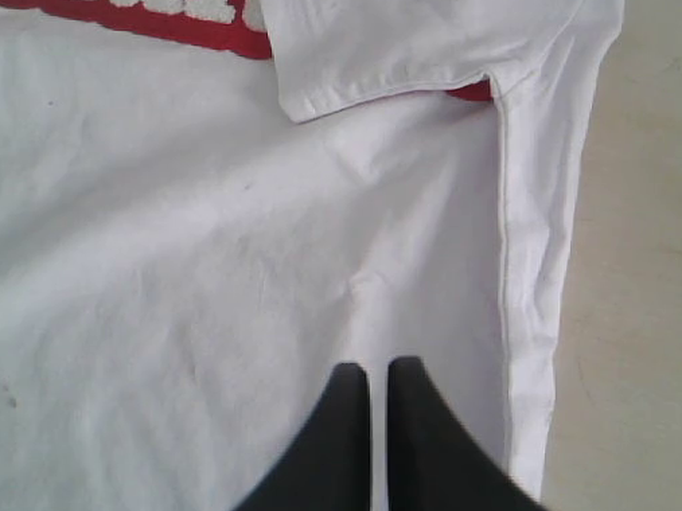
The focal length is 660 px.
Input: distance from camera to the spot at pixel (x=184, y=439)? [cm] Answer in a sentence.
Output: The camera sees the spot at pixel (x=184, y=439) at a depth of 30.1cm.
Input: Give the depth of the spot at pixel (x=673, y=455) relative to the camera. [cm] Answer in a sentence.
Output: The spot at pixel (x=673, y=455) appears at a camera distance of 24.3cm.
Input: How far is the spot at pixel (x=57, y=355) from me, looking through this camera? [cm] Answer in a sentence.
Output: The depth of the spot at pixel (x=57, y=355) is 32.5cm.
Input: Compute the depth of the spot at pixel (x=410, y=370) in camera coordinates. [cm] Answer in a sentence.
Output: The camera depth at the spot at pixel (x=410, y=370) is 11.1cm.
